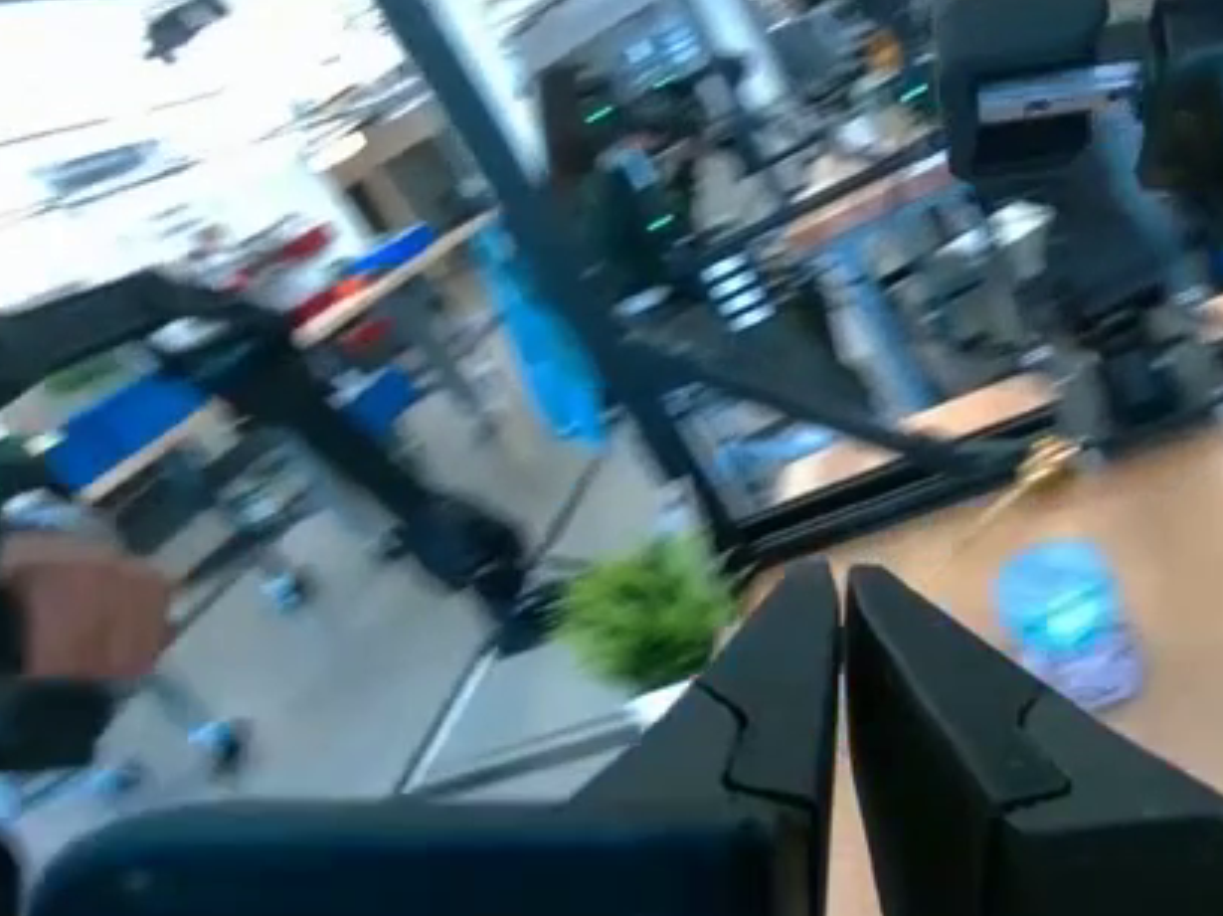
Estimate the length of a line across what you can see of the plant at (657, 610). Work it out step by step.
Physical size: about 10.3 cm
Edges: (577, 651), (721, 579)
Size in the image = sqrt((721 - 577)^2 + (651 - 579)^2) = 161 px
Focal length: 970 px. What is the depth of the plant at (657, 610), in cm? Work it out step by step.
Distance from the camera = focal length * physical size / size in the image = 970 * 10.3 / 161 = 62.1 cm
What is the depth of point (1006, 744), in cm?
6.7
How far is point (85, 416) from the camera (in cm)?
322.3
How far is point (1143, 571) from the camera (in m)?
0.61
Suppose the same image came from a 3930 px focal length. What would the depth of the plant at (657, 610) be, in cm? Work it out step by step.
Distance from the camera = focal length * physical size / size in the image = 3930 * 10.3 / 161 = 251.4 cm
